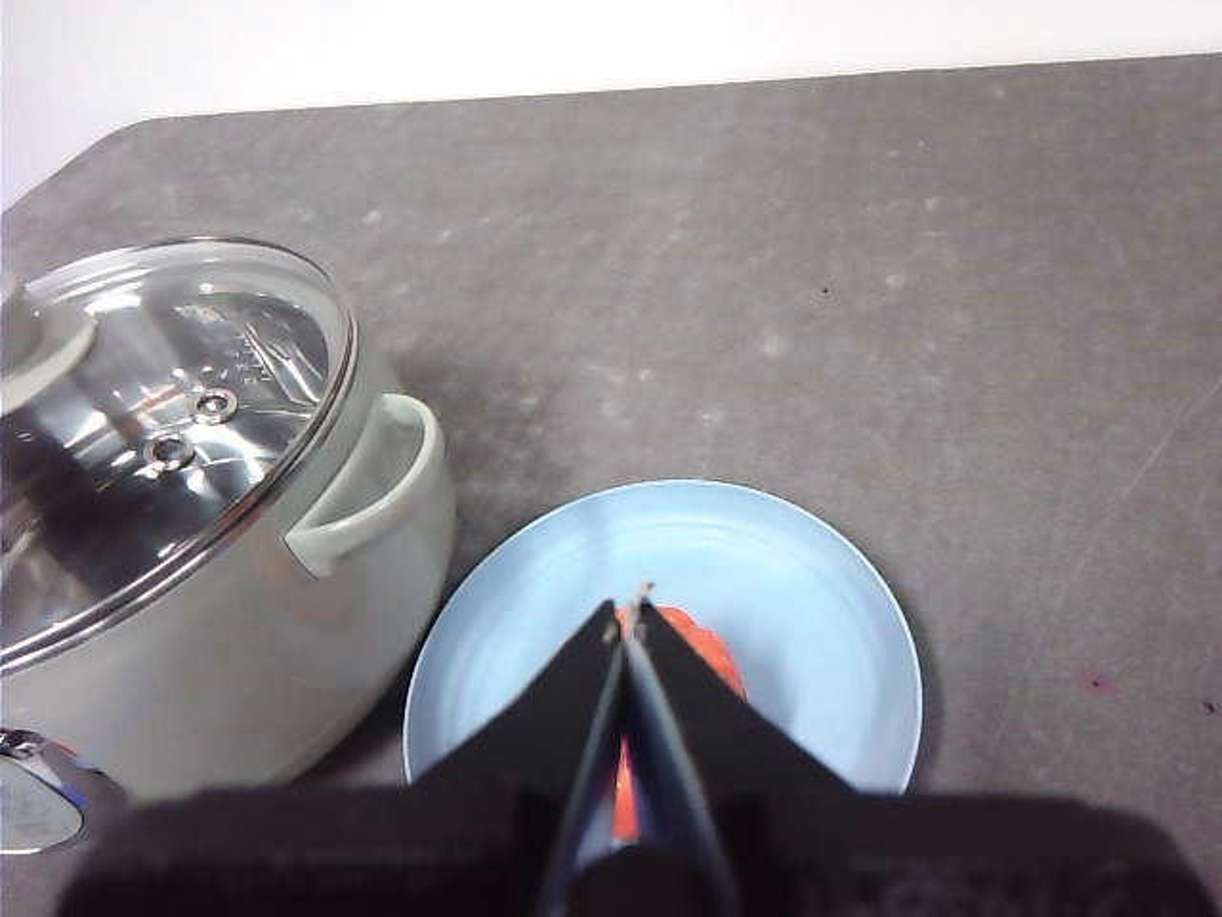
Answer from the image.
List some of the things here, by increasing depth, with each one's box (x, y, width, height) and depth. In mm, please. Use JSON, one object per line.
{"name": "shiny metal object", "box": [0, 728, 126, 128], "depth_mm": 281}
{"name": "white pot", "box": [2, 241, 452, 558], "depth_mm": 293}
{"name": "light blue plate", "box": [405, 481, 517, 310], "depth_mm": 357}
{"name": "shiny metal object", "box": [0, 239, 355, 433], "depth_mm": 431}

